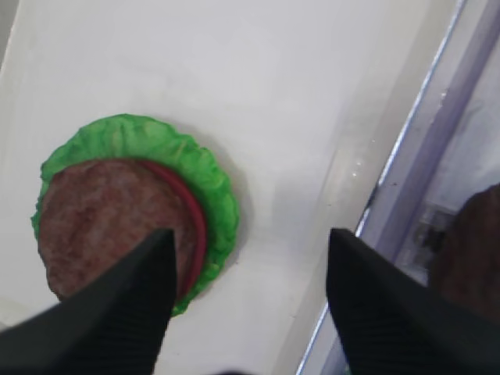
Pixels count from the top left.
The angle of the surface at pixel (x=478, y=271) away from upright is 11°.
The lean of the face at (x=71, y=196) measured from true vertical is 82°.
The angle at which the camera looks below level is 77°.
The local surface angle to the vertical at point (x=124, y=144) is 85°.
